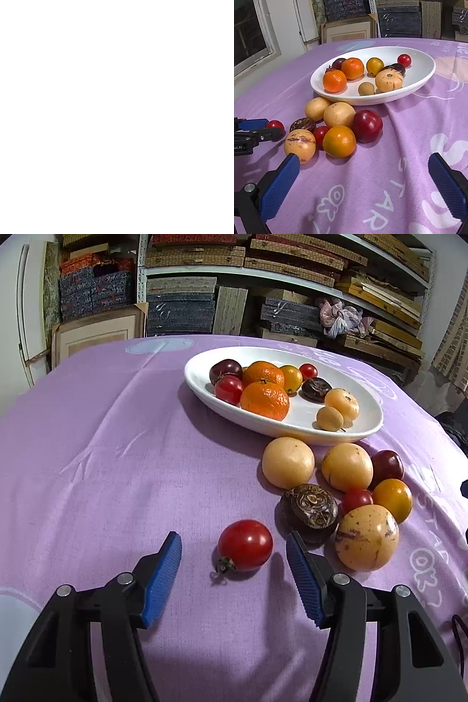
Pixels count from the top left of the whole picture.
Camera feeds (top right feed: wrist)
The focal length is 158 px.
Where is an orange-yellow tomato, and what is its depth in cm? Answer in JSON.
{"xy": [339, 141], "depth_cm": 16.9}
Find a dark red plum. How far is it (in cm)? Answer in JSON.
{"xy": [367, 125], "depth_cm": 18.4}
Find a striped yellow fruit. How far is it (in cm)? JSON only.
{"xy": [300, 143], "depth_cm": 16.6}
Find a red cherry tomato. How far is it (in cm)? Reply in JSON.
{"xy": [276, 125], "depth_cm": 22.3}
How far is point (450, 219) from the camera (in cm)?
10.2
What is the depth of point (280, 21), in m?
1.167
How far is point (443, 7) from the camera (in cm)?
99.7
